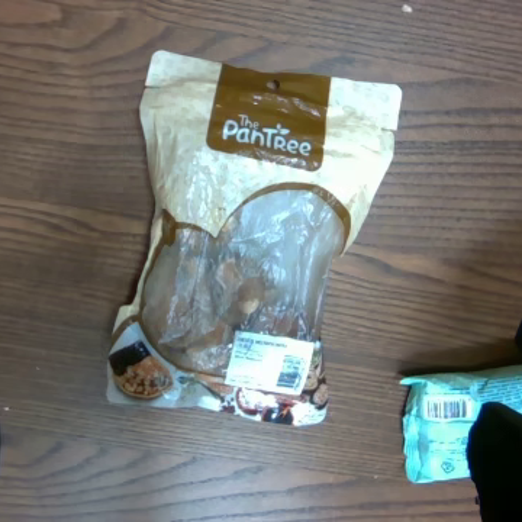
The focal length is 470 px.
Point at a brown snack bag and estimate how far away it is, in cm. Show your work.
Position in the image: (268, 142)
Edges: (226, 410), (274, 75)
Apparent size = √((274 − 226)² + (410 − 75)²) = 338 px
Real size ≈ 21.6 cm
Distance from the camera = focal length × real size ÷ apparent size = 470 × 21.6 ÷ 338 = 30.0 cm
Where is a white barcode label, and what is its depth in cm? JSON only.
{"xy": [442, 406], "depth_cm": 30.9}
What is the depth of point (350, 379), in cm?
33.1
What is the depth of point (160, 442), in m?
0.33
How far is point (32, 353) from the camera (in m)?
0.32
